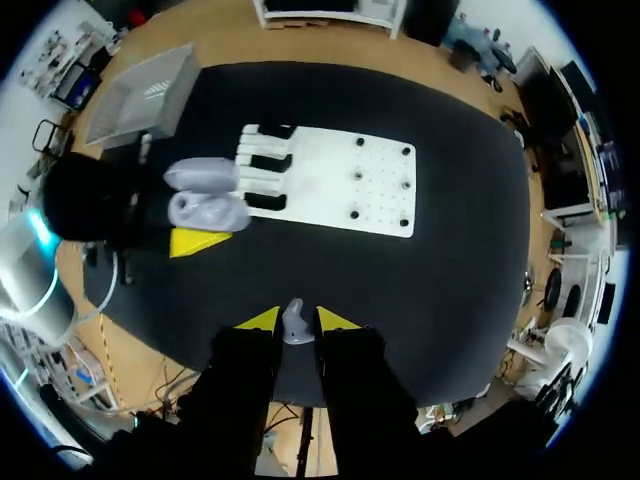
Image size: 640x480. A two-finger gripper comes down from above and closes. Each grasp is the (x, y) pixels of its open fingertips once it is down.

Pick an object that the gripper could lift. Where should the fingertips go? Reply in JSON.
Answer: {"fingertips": [[274, 143], [280, 122]]}

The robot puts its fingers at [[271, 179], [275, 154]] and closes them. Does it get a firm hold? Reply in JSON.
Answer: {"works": true}

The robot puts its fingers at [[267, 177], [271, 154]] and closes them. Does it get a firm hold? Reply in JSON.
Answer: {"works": true}

